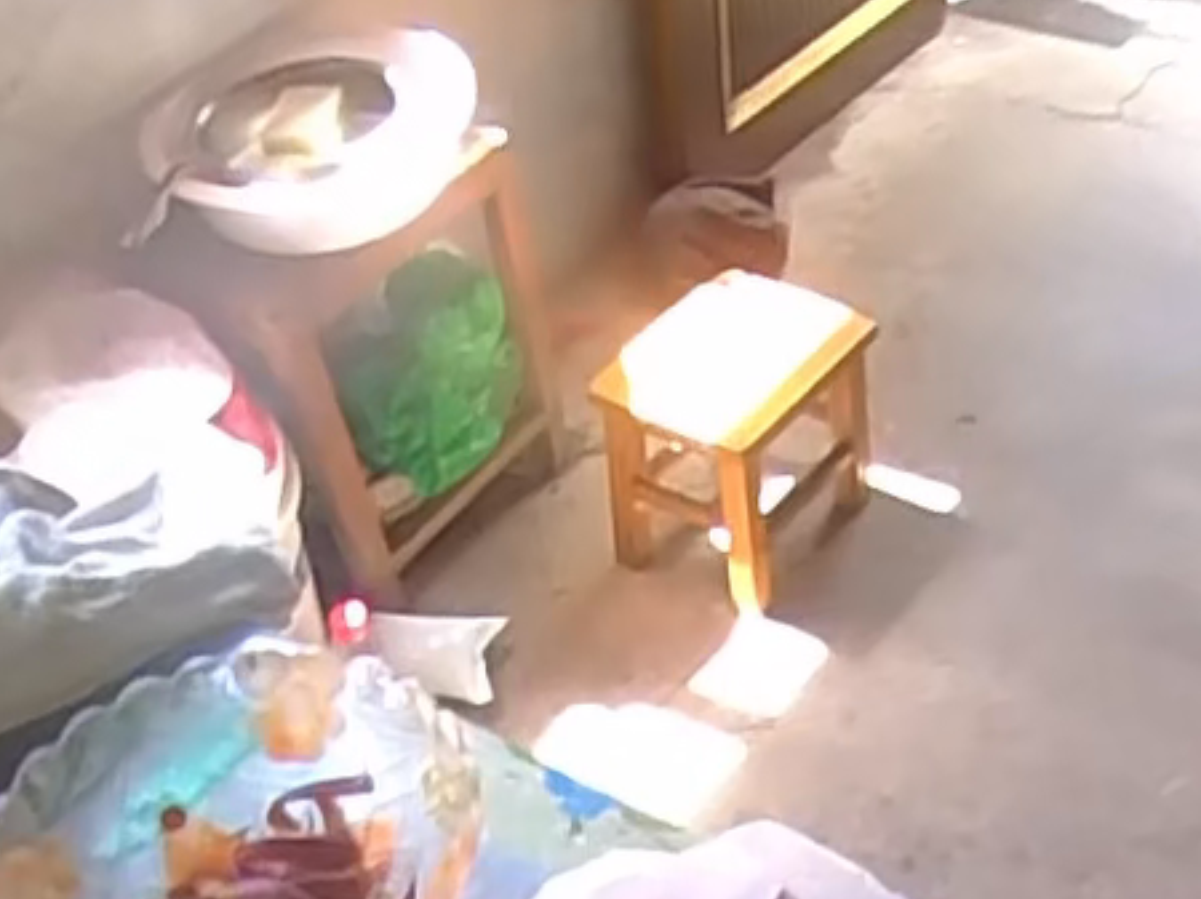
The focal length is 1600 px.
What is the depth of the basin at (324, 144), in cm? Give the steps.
Edges: (140, 155), (479, 105)
Physical span ≈ 35.5 cm
Span in the image = sqrt((479 - 140)^2 + (155 - 105)^2) = 343 px
Distance from the camera = focal length * physical span / span in the image = 1600 * 35.5 / 343 = 165.6 cm
